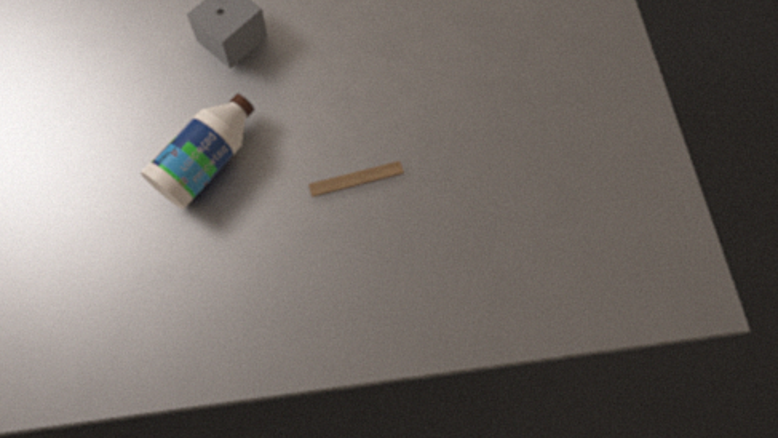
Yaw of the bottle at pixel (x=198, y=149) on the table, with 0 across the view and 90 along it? approximately 54°
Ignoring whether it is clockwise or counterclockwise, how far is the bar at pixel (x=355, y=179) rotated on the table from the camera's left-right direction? approximately 17°
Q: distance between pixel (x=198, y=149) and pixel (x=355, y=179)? approximately 0.19 metres
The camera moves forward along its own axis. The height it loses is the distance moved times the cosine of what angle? approximately 19°
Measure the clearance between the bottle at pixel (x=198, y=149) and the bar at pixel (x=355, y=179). approximately 0.09 metres
